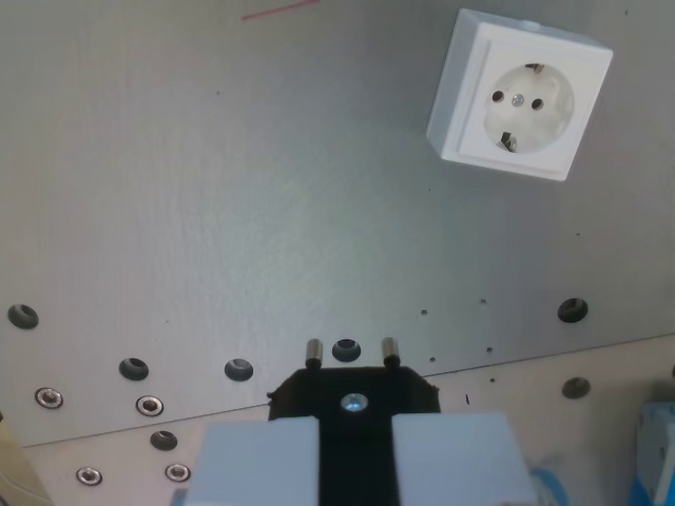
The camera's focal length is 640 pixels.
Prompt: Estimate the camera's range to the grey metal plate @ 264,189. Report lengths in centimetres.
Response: 35.6cm.

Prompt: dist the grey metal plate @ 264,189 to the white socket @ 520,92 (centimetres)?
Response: 14.4cm.

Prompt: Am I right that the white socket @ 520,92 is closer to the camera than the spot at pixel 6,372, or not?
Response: Yes.

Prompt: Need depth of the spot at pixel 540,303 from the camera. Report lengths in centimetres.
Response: 39.4cm.

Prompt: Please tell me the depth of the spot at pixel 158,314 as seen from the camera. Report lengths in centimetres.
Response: 39.6cm.

